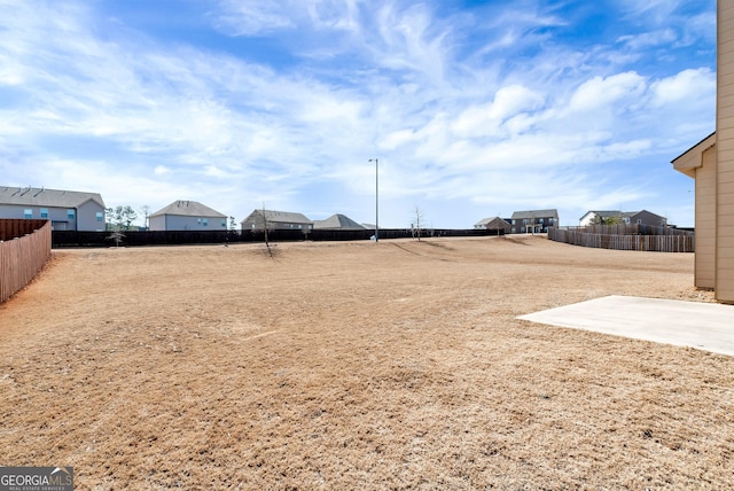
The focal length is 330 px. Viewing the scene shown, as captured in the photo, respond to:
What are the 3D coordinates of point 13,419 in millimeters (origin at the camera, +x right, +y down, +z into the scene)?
(-3508, 1723, 3295)

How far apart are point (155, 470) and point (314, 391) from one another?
1.54 metres

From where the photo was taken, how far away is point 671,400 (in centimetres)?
315

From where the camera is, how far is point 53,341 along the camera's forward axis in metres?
5.66

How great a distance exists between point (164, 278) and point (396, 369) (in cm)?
1526

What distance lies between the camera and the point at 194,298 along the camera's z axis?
31.6 feet

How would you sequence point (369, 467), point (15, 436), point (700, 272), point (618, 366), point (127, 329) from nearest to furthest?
point (369, 467)
point (15, 436)
point (618, 366)
point (127, 329)
point (700, 272)

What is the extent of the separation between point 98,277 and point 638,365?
19.9 meters

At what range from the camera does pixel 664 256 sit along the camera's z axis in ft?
80.4

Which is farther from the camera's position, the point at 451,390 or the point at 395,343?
the point at 395,343

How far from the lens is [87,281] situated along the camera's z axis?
1458cm

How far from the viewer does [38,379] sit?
418cm

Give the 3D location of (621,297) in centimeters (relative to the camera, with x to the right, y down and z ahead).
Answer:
(619, 127, 809)

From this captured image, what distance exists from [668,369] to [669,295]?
6207mm

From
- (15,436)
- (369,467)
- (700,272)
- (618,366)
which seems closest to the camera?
(369,467)

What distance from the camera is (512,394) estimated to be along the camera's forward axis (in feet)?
11.2

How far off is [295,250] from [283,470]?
88.6 feet

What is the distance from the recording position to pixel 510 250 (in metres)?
33.5

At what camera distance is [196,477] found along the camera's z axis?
2.45 m

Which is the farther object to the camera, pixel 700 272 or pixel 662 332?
pixel 700 272

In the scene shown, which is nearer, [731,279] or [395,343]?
[395,343]

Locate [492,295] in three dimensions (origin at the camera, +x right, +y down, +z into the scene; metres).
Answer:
(3.40, 1.35, 9.01)

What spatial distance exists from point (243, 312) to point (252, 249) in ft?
69.8
